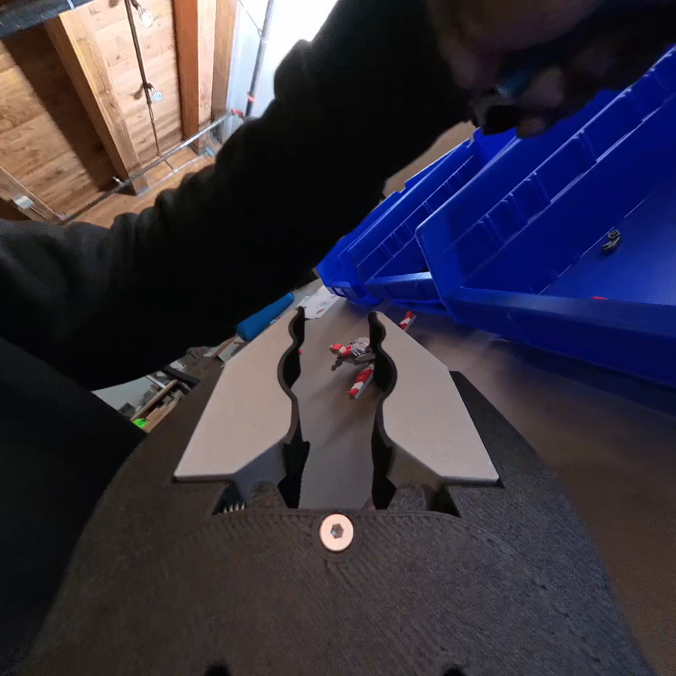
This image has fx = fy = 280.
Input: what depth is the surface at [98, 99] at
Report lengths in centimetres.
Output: 265.8
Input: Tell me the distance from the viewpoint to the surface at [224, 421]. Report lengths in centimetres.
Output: 7.5
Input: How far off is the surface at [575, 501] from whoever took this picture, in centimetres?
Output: 11.8
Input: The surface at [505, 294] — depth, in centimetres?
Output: 16.5
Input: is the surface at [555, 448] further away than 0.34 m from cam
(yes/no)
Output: No.
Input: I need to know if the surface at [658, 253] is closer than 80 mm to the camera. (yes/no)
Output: No.
